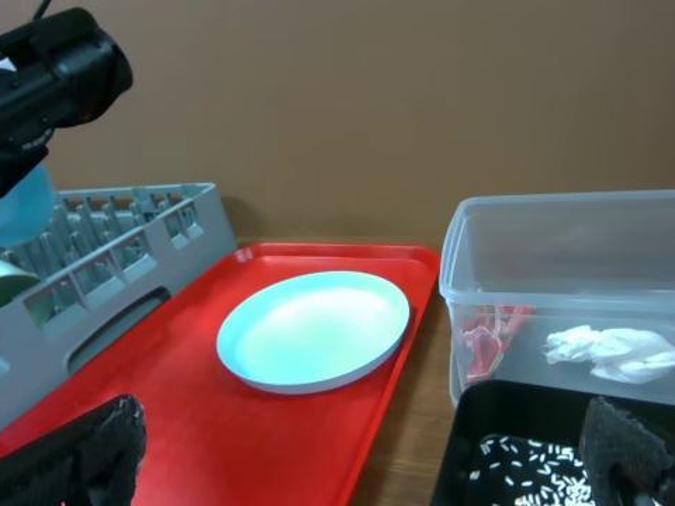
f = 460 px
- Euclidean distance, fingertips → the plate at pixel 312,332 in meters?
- 0.364 m
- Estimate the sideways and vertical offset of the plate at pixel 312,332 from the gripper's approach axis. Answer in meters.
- left: 0.052 m, down: 0.190 m
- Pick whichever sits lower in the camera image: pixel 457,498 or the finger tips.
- pixel 457,498
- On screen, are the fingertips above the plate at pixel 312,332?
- no
